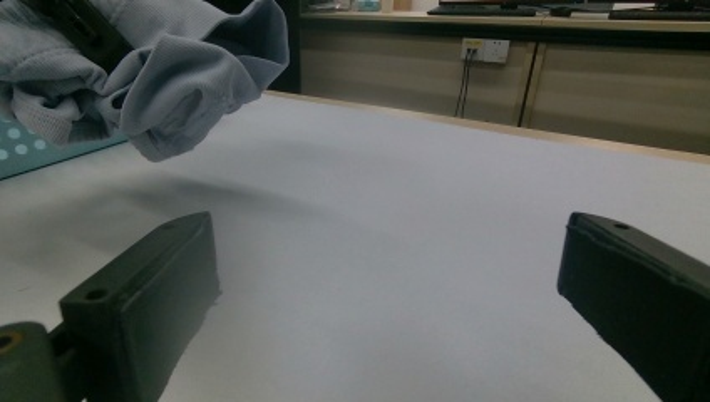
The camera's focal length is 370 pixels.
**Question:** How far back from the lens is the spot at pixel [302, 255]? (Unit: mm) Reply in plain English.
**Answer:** The range from the camera to the spot at pixel [302, 255] is 237 mm.

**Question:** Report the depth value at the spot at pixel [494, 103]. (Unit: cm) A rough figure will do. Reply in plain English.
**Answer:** From the viewpoint of this photo, the spot at pixel [494, 103] is 146 cm away.

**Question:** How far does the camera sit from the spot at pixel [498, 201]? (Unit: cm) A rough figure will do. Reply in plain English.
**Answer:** The spot at pixel [498, 201] appears at a camera distance of 30 cm.

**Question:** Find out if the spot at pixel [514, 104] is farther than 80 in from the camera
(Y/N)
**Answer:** N

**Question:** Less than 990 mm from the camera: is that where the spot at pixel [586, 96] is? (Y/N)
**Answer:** N

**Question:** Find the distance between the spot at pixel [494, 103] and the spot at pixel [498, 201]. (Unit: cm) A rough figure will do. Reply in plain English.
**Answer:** The Euclidean distance from the spot at pixel [494, 103] to the spot at pixel [498, 201] measures 130 cm.

